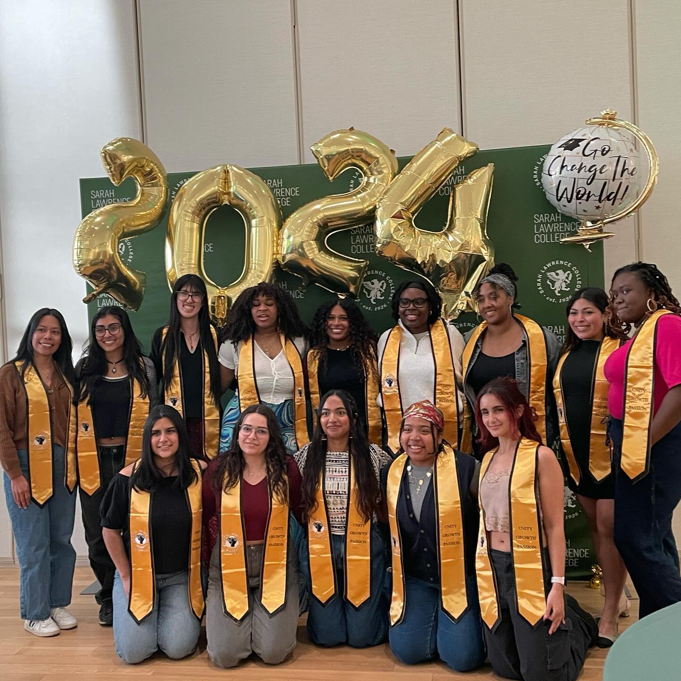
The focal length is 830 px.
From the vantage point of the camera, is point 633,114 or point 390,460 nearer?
point 390,460

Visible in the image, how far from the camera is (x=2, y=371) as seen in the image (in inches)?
144

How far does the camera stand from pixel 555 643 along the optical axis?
9.50 ft

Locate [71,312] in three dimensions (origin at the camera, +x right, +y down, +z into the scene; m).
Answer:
(-1.63, -0.17, 5.04)

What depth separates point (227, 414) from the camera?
3812 millimetres

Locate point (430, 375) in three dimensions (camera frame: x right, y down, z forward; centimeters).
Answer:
(40, 16, 375)

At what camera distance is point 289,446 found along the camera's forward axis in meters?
3.72

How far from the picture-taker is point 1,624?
151 inches

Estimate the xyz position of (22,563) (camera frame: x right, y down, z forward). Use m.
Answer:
(-1.40, 0.98, 3.66)

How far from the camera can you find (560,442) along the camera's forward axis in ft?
12.0

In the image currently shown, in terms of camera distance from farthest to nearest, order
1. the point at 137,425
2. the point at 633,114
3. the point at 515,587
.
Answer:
the point at 633,114 > the point at 137,425 > the point at 515,587

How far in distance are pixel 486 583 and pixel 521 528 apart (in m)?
0.25

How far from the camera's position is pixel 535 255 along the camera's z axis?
414 centimetres

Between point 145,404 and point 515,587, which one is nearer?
point 515,587

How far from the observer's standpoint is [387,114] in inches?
186

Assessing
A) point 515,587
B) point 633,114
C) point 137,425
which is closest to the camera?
point 515,587

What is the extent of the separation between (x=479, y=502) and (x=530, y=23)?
2850mm

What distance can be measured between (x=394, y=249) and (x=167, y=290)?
50.8 inches

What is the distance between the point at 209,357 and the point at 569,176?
1.85m

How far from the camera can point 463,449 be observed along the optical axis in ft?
12.4

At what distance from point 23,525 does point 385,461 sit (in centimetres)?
162

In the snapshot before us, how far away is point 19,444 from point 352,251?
73.1 inches

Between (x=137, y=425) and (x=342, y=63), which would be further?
(x=342, y=63)
